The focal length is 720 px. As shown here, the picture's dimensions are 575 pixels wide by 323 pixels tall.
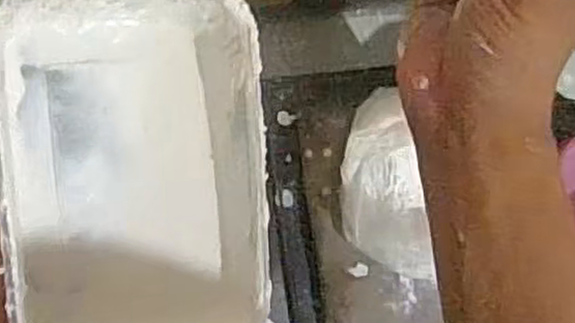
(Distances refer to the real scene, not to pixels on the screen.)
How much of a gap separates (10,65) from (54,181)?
0.056 m

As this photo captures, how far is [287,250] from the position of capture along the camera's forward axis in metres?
0.691

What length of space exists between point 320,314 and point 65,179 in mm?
398

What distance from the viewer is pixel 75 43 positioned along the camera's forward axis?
0.334 metres

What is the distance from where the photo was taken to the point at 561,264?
31.0 centimetres

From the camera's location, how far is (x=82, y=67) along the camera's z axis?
0.332m

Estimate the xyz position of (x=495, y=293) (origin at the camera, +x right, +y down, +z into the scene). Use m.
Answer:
(0.090, 0.058, 0.319)

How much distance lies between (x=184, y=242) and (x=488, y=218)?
140mm

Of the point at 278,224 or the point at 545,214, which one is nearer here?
the point at 545,214

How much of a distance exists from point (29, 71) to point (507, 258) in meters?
0.225

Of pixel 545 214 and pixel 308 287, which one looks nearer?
pixel 545 214

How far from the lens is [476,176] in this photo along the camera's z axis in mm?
311

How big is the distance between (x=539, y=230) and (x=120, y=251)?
0.188 meters

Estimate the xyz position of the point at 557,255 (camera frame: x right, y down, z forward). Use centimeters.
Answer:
(11.3, 3.9, 31.0)

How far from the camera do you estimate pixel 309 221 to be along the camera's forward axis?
0.679m

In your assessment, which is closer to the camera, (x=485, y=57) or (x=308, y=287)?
(x=485, y=57)

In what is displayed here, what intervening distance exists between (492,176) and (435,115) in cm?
3.5

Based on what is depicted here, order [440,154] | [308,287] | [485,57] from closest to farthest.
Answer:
[485,57] → [440,154] → [308,287]

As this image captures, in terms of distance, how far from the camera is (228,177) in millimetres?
352

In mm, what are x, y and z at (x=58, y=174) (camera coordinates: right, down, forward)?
(-106, 6, 329)

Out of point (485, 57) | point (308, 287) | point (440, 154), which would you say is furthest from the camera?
point (308, 287)

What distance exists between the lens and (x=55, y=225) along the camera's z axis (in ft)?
1.076

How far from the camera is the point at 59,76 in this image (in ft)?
1.074
